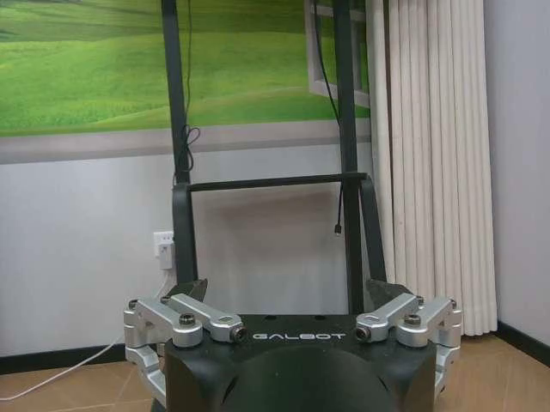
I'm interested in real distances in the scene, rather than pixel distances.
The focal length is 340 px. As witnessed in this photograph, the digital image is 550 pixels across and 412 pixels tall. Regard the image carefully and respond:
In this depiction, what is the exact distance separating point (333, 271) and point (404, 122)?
0.559 metres

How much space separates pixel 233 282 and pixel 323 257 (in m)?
0.331

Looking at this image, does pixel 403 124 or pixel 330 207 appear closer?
pixel 403 124

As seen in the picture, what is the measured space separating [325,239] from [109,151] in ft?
2.575

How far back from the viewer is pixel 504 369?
0.967 meters

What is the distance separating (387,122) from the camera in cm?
104.9

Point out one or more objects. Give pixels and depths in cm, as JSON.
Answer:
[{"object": "black stand", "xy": [180, 215], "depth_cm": 87.1}, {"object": "cream curtain", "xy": [430, 155], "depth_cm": 106.8}]

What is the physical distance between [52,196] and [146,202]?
0.971 feet

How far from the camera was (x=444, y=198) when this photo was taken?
1.077m

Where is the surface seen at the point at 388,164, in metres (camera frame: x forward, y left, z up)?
(1.060, -0.370, 0.141)

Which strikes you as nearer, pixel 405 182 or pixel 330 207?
pixel 405 182

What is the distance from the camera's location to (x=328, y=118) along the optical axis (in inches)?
45.72

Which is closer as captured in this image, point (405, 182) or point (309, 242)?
point (405, 182)

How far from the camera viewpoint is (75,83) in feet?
3.482

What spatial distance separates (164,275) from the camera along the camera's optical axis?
1144 mm

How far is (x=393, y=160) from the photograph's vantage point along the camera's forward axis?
1055 mm

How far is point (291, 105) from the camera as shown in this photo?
1.143 metres

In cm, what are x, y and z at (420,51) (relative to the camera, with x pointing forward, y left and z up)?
(103.7, -46.7, 49.3)
